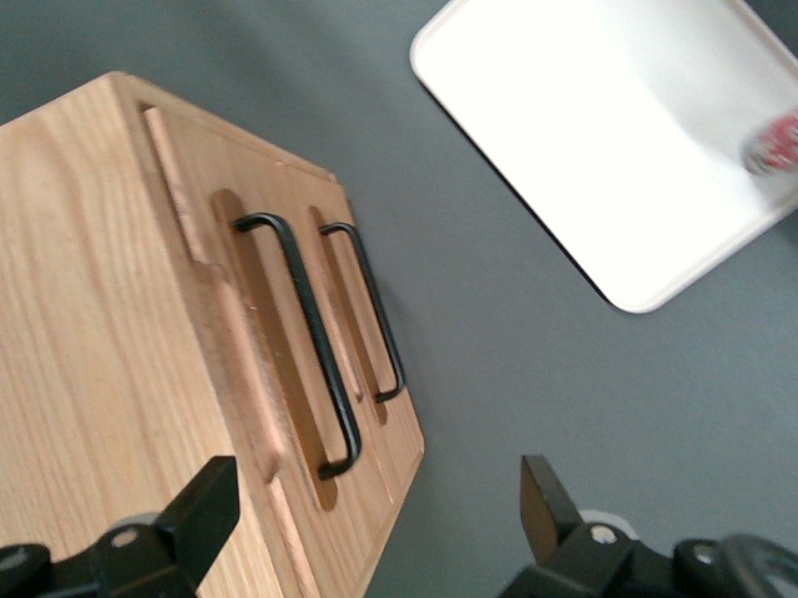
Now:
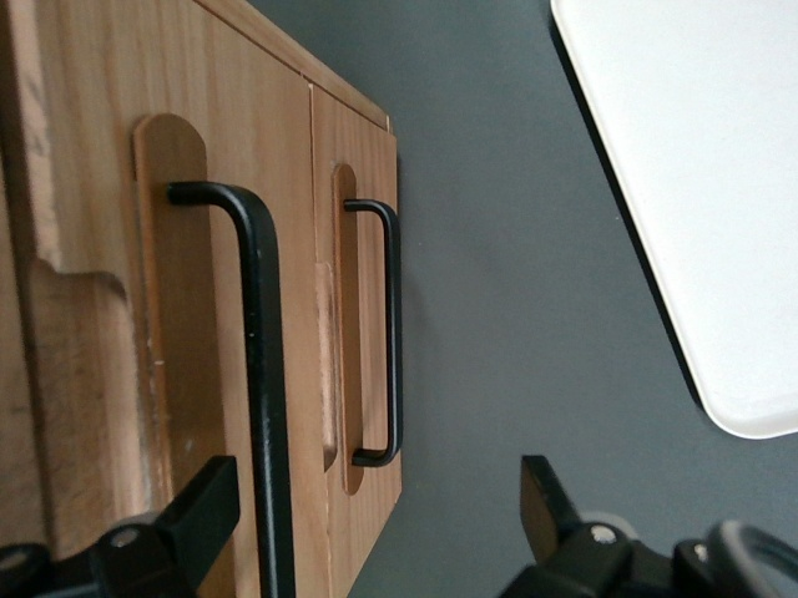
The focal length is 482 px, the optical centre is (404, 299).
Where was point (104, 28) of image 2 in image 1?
[191, 156]
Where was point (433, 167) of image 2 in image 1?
[373, 198]
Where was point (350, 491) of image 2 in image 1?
[381, 422]
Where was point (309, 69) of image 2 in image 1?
[275, 154]
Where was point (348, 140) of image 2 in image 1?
[310, 191]
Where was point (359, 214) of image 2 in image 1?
[332, 237]
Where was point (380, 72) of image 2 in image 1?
[317, 146]
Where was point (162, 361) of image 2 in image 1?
[255, 307]
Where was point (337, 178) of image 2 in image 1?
[310, 216]
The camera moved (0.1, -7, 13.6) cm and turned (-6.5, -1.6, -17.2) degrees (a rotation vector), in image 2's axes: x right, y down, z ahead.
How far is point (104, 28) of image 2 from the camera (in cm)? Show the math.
Match in image 1: (191, 156)
Lens distortion: small
Without the rotation = (191, 156) rotated by (6.5, 1.6, 17.2) degrees = (259, 39)
Disparity in x = 259 - 104 = 155 px
Pixels from centre = 259 - 404 = -145 px
Depth = (focal length · move right - pixels from centre · move ahead) / disparity = (482 · 0.1 - (-145) · 13.6) / 155 = (48.2 - (-1972)) / 155 = 2020.2 / 155 = 13.0 cm
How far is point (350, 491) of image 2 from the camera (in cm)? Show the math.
Match in image 1: (381, 422)
Lens distortion: small
Without the rotation = (381, 422) rotated by (6.5, 1.6, 17.2) degrees = (368, 356)
Disparity in y = 356 - 491 = -135 px
Pixels from centre = 356 - 299 = 57 px
Depth = (focal length · move down - pixels from centre · move ahead) / disparity = (482 · (-7) - 57 · 13.6) / (-135) = (-3374 - 775.2) / (-135) = -4149.2 / (-135) = 30.7 cm
